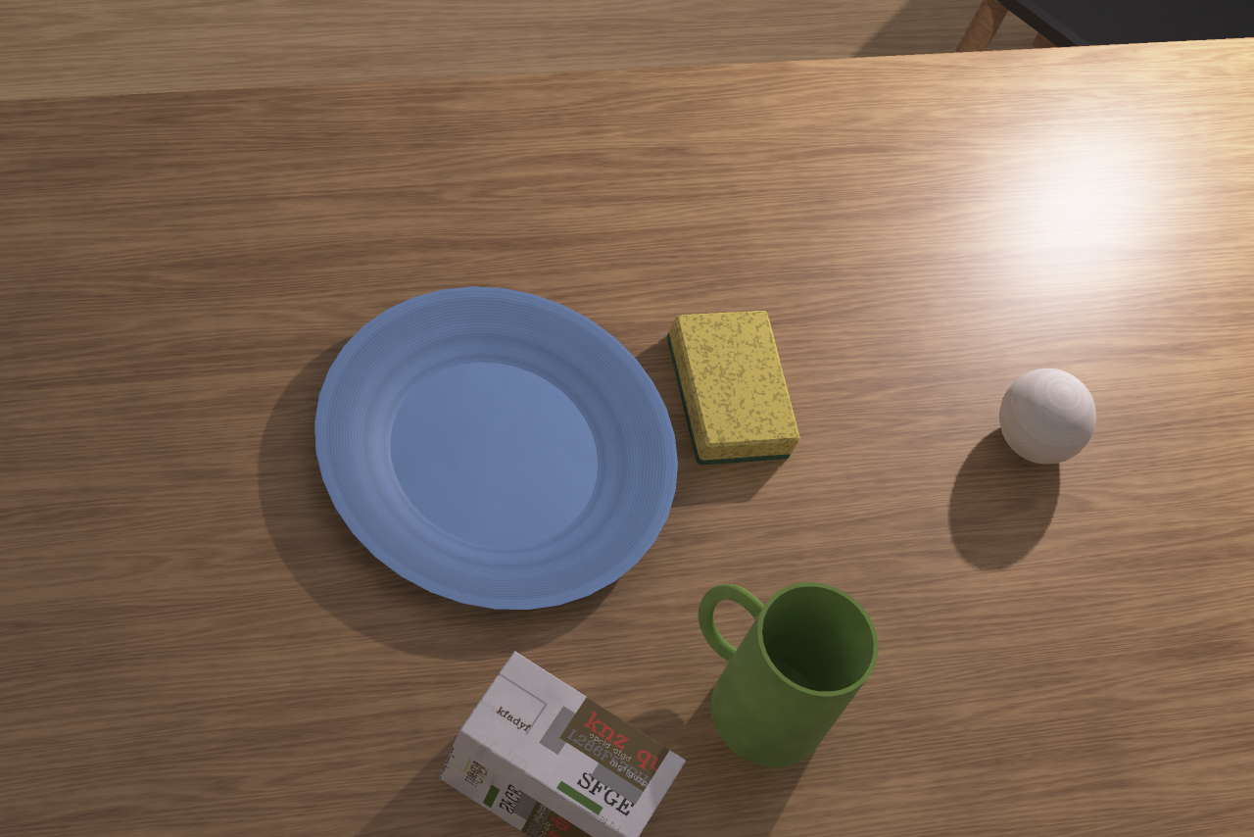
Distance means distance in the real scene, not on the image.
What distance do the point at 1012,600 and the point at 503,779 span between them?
407 millimetres

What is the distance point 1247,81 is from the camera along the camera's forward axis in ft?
7.07

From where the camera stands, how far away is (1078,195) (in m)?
2.06

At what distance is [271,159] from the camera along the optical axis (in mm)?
1904

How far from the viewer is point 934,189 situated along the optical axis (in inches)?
79.79

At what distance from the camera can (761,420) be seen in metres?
1.86

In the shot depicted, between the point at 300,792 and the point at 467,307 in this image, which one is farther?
the point at 467,307

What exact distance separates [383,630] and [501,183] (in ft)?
1.20

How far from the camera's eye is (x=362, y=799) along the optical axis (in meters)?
1.68

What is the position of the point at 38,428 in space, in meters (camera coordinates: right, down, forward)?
(-0.378, 0.007, 1.758)

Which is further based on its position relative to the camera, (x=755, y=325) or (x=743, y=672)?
(x=755, y=325)

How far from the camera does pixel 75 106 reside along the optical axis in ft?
6.19

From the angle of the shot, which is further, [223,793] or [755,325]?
[755,325]

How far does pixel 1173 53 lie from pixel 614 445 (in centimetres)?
61.6

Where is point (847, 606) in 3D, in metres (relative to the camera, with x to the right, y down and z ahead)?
(0.138, 0.117, 1.708)

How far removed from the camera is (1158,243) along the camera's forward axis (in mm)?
2051

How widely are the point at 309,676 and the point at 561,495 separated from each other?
21.7 cm
